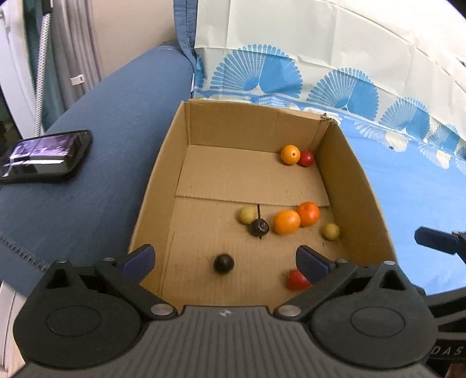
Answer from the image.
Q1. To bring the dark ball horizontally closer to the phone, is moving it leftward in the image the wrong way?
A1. no

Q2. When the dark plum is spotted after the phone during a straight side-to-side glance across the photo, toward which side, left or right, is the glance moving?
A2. right

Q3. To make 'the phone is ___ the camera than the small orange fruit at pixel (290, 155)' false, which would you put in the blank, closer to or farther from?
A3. farther from

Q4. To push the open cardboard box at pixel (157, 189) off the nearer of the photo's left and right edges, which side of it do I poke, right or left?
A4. right

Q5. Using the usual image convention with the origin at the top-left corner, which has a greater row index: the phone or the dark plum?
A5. the dark plum

